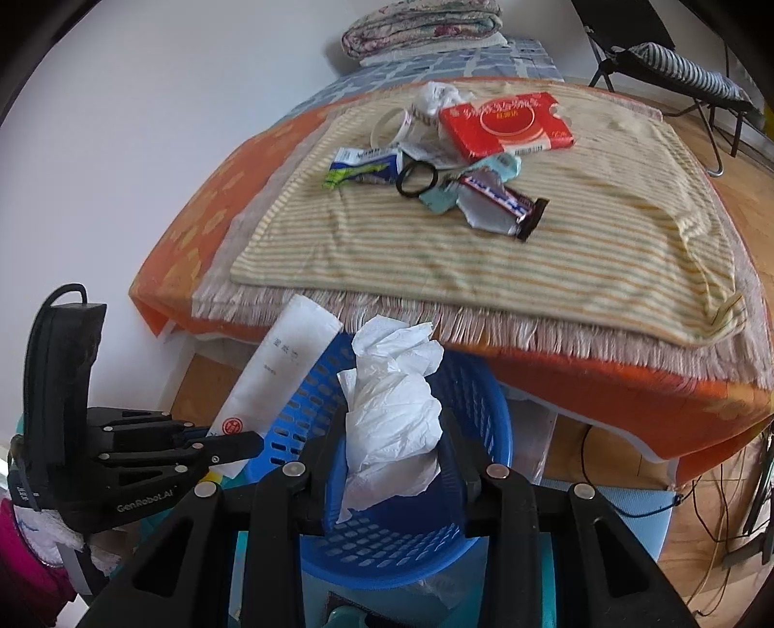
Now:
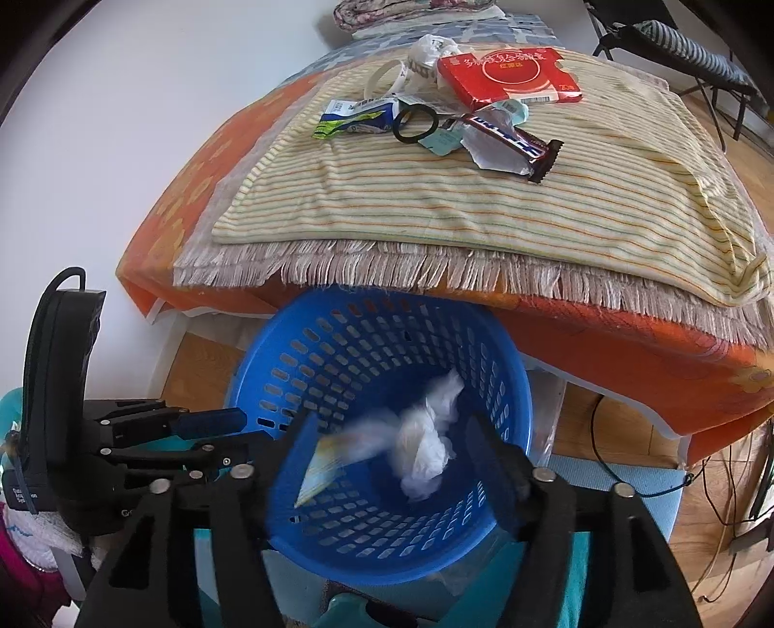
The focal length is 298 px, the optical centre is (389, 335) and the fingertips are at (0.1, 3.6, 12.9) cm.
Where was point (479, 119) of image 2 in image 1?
[473, 180]
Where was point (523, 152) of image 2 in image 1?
[511, 212]
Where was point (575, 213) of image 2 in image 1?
[555, 269]
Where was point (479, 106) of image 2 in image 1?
[475, 160]
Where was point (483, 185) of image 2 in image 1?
[474, 244]
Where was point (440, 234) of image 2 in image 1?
[435, 292]
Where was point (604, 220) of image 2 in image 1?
[582, 274]
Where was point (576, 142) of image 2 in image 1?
[563, 195]
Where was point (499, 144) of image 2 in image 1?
[490, 205]
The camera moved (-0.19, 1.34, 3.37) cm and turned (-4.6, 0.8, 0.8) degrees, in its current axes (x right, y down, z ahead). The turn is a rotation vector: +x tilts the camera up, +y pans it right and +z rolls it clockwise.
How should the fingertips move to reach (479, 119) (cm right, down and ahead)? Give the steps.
Match in image 1: (473, 180)
Lens distortion: too large to triangulate
Estimated depth: about 16.3 cm
Right of the camera: about 6.4 cm
Down from the camera: about -15.4 cm
From the fingertips = (right, down, depth) - fingertips = (6.4, -15.4, 16.3) - (0.1, 3.6, 12.9) = (6.3, -19.0, 3.4) cm
Would the fingertips close on that exact spot? no
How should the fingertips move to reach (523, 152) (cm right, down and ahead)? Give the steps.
Match in image 1: (511, 212)
Lens distortion: too large to triangulate
Estimated depth: about 15.9 cm
Right of the camera: about 9.1 cm
Down from the camera: about -12.4 cm
From the fingertips = (right, down, depth) - fingertips = (9.1, -12.4, 15.9) - (0.1, 3.6, 12.9) = (9.0, -16.0, 3.0) cm
Would the fingertips close on that exact spot? no
